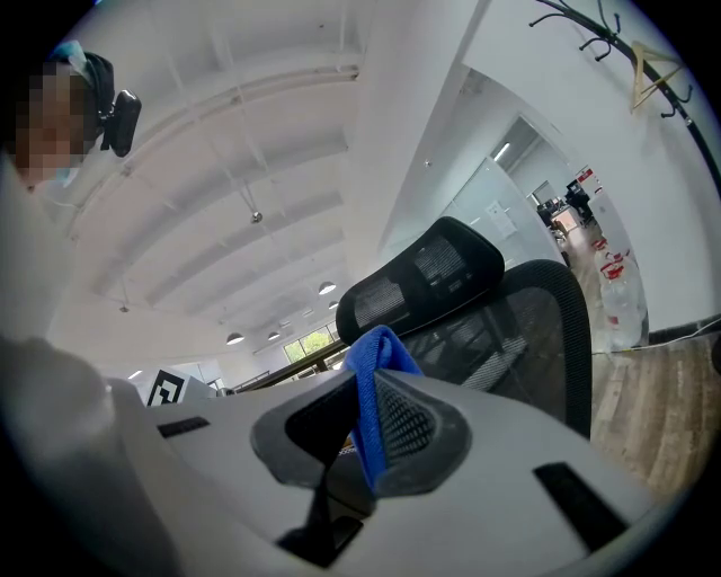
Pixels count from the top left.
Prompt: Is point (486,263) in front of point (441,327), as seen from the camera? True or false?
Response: True.

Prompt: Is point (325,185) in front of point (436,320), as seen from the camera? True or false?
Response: False.

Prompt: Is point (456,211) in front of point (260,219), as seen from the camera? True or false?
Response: False.

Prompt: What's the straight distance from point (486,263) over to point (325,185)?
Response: About 3.66 metres.

